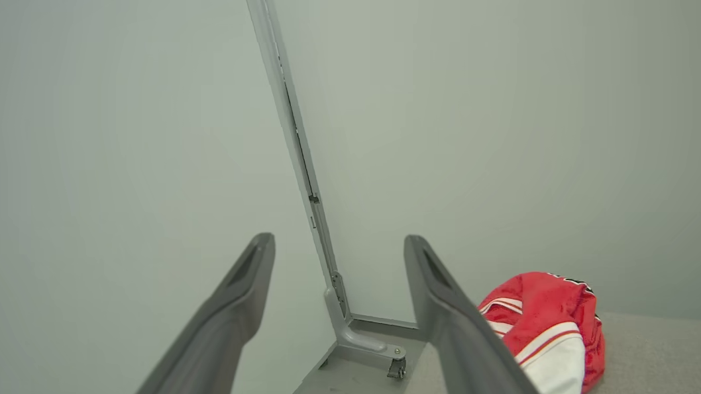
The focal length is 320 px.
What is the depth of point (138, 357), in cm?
53.1
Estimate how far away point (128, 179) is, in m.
0.52
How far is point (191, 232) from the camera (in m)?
0.61
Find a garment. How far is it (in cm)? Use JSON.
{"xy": [549, 317], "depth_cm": 34.7}
